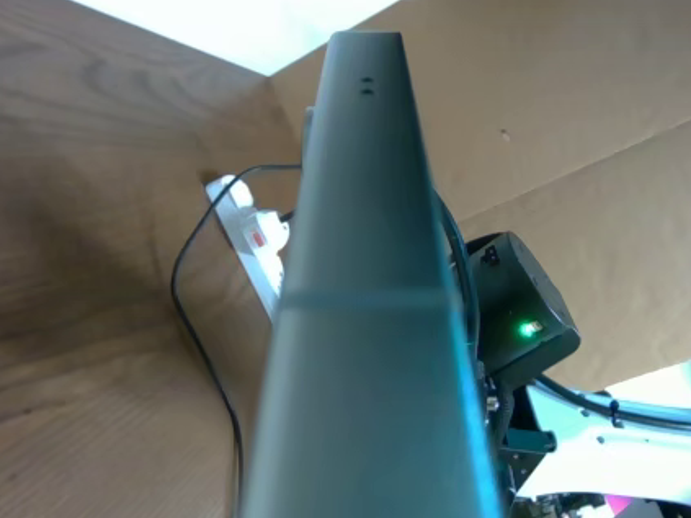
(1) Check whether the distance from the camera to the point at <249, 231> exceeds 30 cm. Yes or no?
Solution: Yes
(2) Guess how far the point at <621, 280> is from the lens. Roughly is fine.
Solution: 91 cm
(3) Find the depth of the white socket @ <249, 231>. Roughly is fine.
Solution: 63 cm
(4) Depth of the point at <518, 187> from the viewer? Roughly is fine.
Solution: 94 cm
